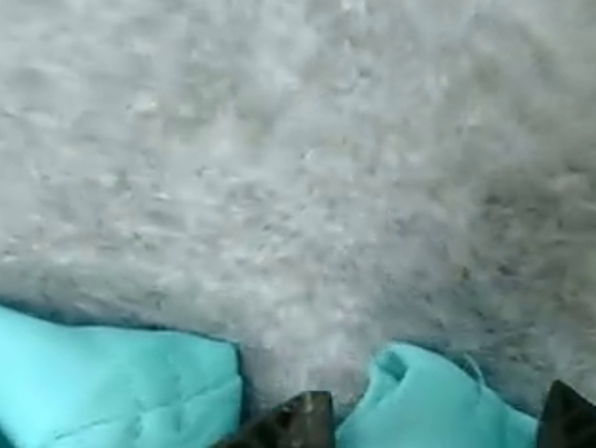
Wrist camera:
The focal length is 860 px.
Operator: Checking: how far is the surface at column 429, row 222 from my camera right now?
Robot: In this image, the depth of the surface at column 429, row 222 is roughly 115mm.
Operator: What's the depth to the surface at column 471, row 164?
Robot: The camera's distance to the surface at column 471, row 164 comes out to 110mm.
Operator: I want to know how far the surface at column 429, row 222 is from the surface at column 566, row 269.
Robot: Measured in 3D, the distance from the surface at column 429, row 222 to the surface at column 566, row 269 is 20mm.
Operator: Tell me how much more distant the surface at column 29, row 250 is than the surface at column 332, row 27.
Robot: Behind the surface at column 332, row 27, at a greater camera distance, sits the surface at column 29, row 250, by 25mm.
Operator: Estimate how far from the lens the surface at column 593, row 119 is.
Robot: The surface at column 593, row 119 sits 104mm from the camera.
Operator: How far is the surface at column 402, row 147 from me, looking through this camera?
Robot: The picture puts the surface at column 402, row 147 at a depth of 110mm.
